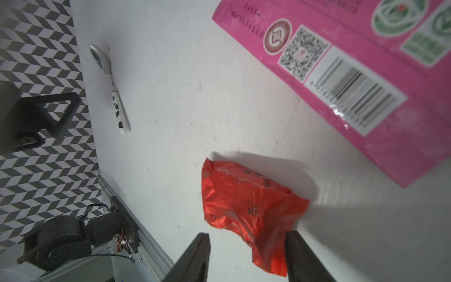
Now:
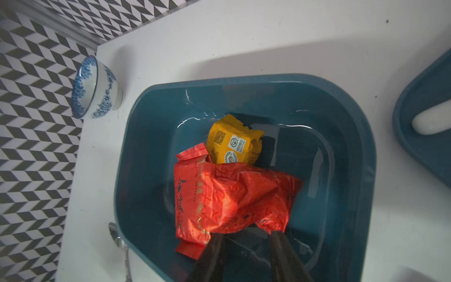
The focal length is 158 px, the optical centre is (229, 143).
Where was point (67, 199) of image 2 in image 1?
[86, 88]
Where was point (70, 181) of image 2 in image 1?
[84, 72]
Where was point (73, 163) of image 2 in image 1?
[81, 55]
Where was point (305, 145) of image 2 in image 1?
out of view
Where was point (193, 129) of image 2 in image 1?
out of view
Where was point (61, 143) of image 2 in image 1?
[63, 31]
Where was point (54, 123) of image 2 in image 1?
[49, 6]
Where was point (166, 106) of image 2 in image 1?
out of view
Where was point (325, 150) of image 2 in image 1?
out of view
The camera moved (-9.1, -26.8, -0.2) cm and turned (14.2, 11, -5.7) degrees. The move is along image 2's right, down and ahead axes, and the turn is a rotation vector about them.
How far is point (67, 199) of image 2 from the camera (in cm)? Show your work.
In image 1: (86, 88)
Lens distortion: small, but non-square pixels can throw off triangulation
Estimated depth ≈ 49.2 cm
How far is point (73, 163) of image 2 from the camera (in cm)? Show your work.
In image 1: (81, 55)
Lens distortion: small, but non-square pixels can throw off triangulation
Estimated depth ≈ 49.8 cm
